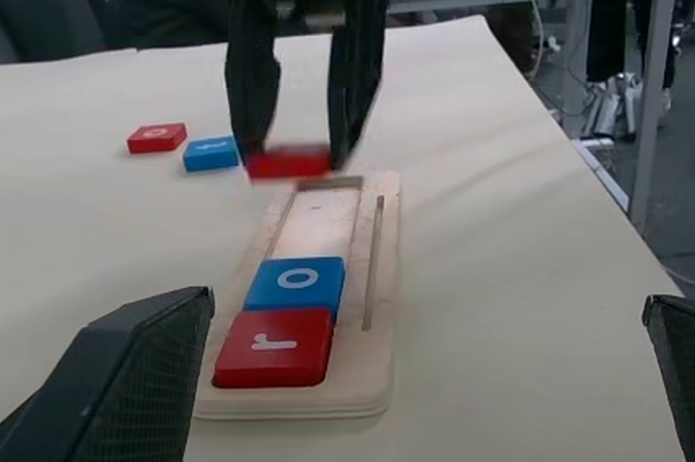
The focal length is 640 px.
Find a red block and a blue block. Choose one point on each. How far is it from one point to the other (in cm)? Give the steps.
Red block: pixel (158, 139), depth ≈ 40.4 cm
Blue block: pixel (209, 153), depth ≈ 35.9 cm
Gap across the image ≈ 4.8 cm
Depth gap = 40.4 − 35.9 = 4.5 cm
Straight-line distance = √(gap across the image² + depth gap²) = √(4.8² + 4.5²) = 6.6 cm
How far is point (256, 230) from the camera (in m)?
0.273
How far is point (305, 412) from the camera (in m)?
0.173
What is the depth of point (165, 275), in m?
0.248
